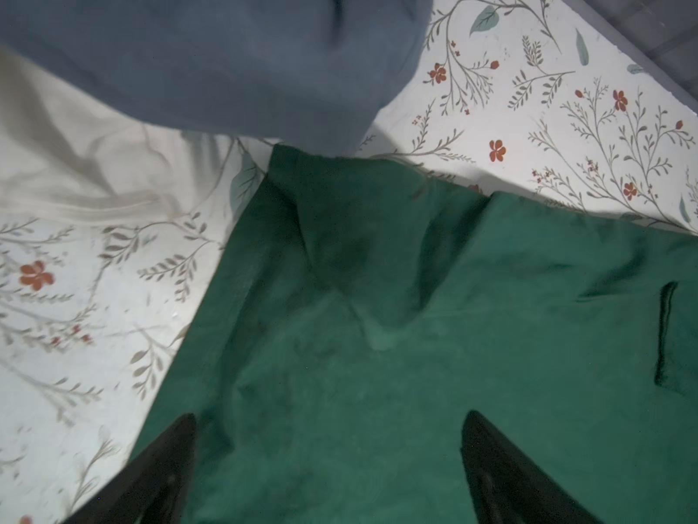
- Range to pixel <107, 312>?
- approximately 5.9 inches
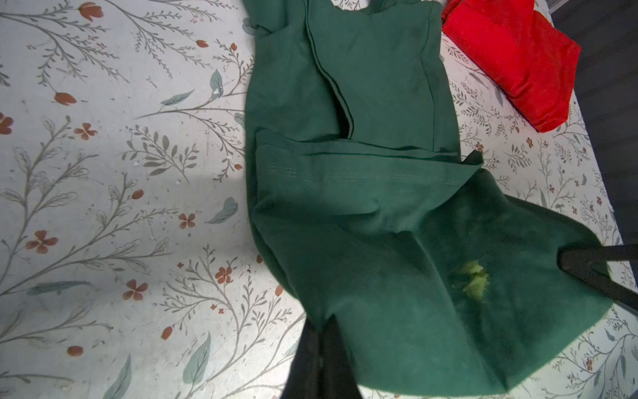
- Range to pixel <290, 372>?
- approximately 2.6 inches
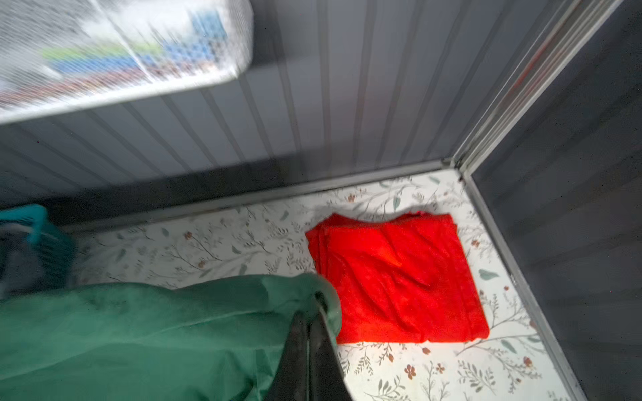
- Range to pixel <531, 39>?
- approximately 12.2 inches
